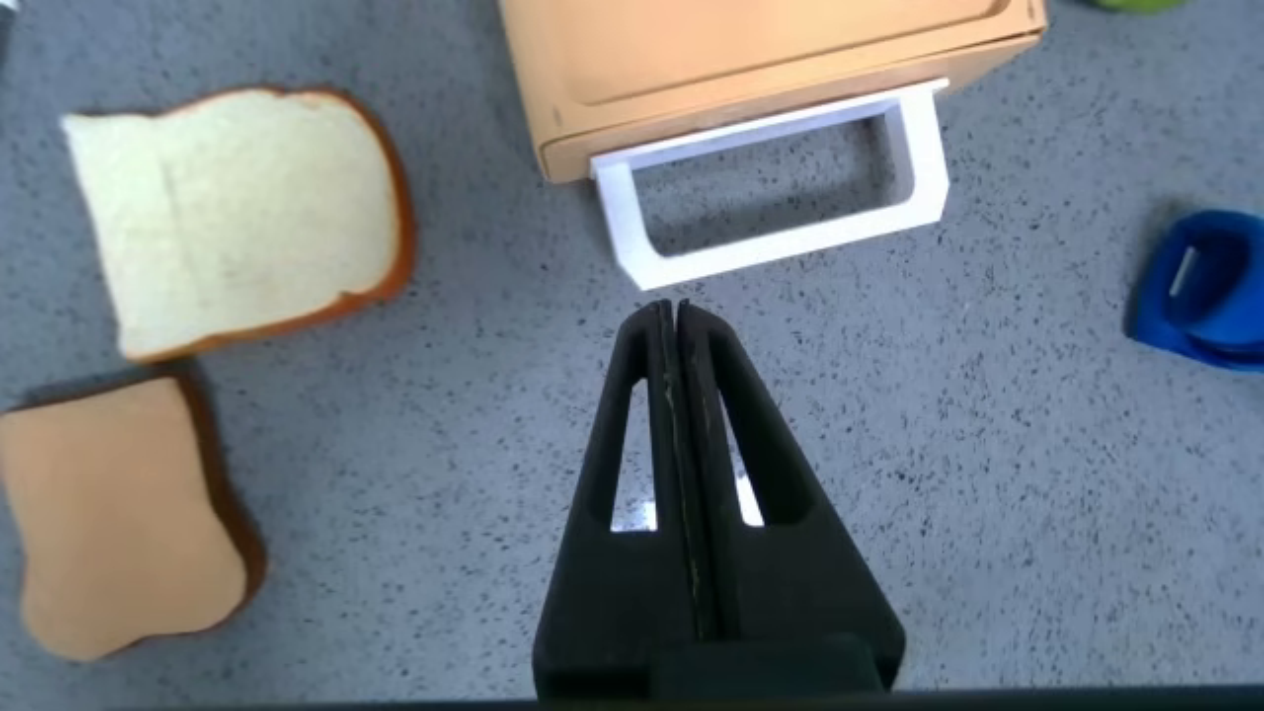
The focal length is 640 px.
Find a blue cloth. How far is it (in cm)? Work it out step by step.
Location: (1205, 293)
Endpoints: (1194, 214), (1194, 358)
Size in pixels = 358 - 214 = 144 px
Actual size ≈ 7.0 cm
Depth = focal length · actual size / size in pixels = 640 · 7.0 / 144 = 31.1 cm
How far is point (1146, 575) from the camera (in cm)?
33.2
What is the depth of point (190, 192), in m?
0.275
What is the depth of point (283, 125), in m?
0.276
